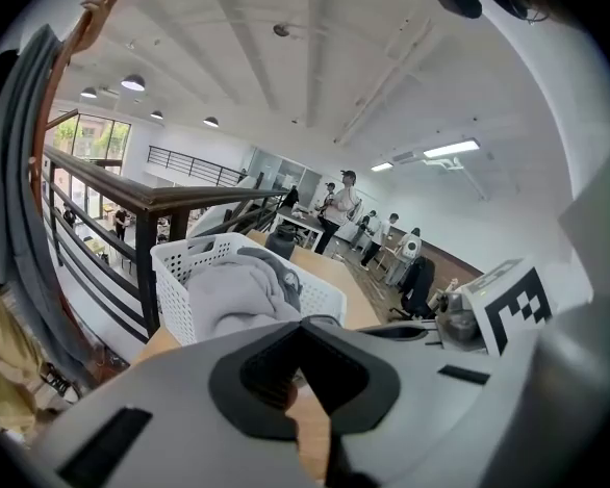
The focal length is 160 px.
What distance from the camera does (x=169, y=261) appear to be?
25.9 centimetres

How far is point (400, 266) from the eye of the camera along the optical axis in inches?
139.91

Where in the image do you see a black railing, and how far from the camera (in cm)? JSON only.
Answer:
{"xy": [163, 202], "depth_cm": 33.8}

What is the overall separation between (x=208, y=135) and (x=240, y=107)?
1.60m

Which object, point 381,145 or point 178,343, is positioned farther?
point 381,145

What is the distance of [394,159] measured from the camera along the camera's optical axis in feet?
10.73

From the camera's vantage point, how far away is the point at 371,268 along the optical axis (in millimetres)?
4238

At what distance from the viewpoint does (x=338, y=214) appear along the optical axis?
2.36 m

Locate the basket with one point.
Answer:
[179, 285]

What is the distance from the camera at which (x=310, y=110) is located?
382.8 centimetres

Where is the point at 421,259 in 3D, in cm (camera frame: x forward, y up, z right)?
(190.0, -20.7, 160.2)

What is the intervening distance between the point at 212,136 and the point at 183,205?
6.56m

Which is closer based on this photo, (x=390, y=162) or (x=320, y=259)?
(x=320, y=259)

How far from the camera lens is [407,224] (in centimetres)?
428.8

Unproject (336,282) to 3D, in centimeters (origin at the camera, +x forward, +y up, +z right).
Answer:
(90.5, -22.7, 18.9)

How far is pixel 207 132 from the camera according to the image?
4606 mm

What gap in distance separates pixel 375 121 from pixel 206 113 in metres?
5.62

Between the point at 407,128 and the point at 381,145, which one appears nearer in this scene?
the point at 407,128

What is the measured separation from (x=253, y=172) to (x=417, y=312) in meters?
6.54
